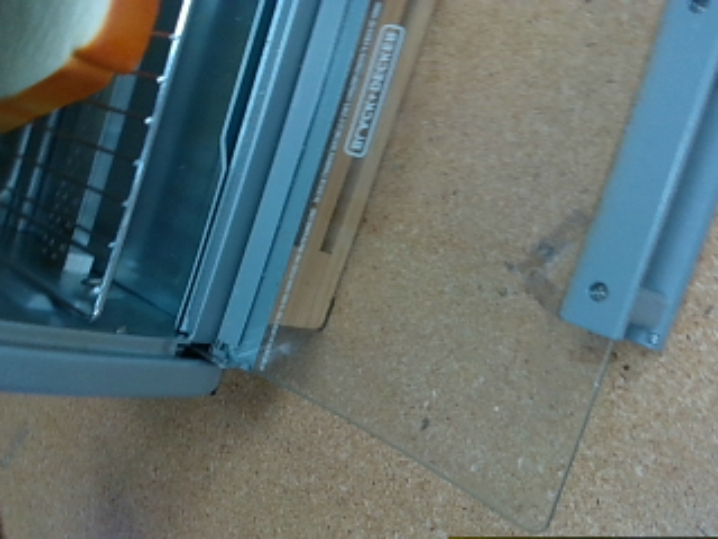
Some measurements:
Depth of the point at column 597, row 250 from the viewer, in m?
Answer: I'd estimate 0.240 m.
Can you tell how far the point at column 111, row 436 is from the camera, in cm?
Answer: 49.1 cm or so.
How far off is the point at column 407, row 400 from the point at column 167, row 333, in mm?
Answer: Somewhere around 123 mm.
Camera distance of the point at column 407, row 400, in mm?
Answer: Its depth is about 349 mm.
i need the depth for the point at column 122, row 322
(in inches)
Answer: 12.4 in from the camera.
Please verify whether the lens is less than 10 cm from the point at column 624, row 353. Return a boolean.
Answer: False
